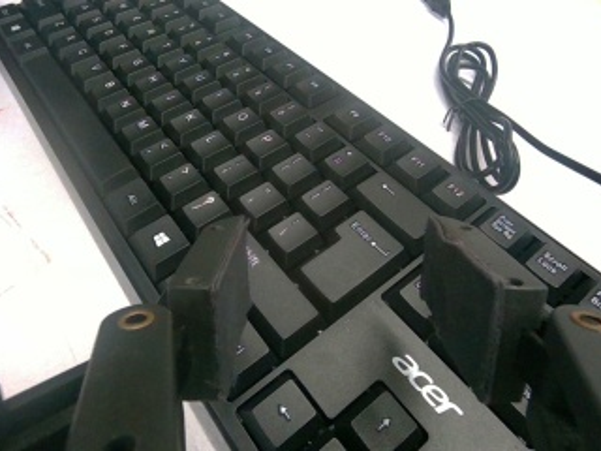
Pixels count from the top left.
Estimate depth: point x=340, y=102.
Approximately 192 mm.
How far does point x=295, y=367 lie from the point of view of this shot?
Roughly 121 mm from the viewpoint.
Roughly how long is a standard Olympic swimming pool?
50 metres
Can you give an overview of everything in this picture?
A black Acer computer keyboard lies diagonally on a white surface, with a bundled black cable behind it. Two dark gripper fingers reach in from the bottom of the view, over the area around the Enter key and the brand logo.
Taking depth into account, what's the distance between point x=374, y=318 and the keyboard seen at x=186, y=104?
I'd say 129 mm.
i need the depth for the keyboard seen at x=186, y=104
188 mm.
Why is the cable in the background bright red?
The cable is not red; it is black.
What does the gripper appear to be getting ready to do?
Possibly press a key or grasp the item below
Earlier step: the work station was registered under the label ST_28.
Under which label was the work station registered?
The work station was registered under the label ST_28.
